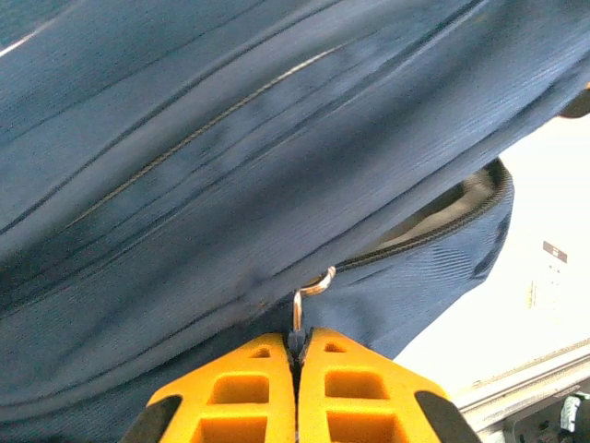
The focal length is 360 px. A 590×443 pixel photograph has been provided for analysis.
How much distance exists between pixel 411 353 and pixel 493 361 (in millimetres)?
103

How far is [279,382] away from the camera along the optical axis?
67mm

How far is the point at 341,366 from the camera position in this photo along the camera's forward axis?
0.072 metres

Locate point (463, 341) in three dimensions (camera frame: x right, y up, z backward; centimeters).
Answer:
(15.7, -10.9, -32.8)

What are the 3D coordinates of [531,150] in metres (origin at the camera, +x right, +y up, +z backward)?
(0.295, 0.087, -0.440)

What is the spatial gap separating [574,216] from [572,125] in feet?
0.449

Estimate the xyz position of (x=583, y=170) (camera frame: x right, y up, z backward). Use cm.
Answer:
(39.8, 7.0, -48.8)

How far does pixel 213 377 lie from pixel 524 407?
1.303 ft

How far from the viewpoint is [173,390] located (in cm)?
6.5

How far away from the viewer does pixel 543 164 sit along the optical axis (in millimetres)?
446

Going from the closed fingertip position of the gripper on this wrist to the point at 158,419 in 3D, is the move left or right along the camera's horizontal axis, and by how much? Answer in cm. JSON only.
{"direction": "left", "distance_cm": 2.3}

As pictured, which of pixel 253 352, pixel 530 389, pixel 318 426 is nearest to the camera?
pixel 318 426

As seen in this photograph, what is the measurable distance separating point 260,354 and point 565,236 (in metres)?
0.493

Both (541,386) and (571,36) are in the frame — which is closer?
(571,36)

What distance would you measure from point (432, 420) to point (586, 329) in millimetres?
495

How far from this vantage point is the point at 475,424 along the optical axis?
12.49 inches

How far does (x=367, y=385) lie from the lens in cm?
7.1

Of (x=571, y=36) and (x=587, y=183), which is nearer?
(x=571, y=36)

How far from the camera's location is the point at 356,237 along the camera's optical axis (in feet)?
0.317

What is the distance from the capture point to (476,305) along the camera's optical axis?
1.129 ft

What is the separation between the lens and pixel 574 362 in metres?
0.394

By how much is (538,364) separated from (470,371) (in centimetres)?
10.3

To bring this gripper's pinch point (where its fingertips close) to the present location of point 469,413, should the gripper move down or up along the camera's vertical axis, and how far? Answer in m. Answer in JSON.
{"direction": "down", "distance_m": 0.135}

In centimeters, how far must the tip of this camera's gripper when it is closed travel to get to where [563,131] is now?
55.7

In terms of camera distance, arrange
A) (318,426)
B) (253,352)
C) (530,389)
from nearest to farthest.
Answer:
(318,426), (253,352), (530,389)

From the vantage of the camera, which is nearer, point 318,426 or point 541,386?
point 318,426

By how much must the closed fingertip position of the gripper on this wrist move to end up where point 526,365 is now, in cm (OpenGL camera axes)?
(23.5, -11.0, -26.8)
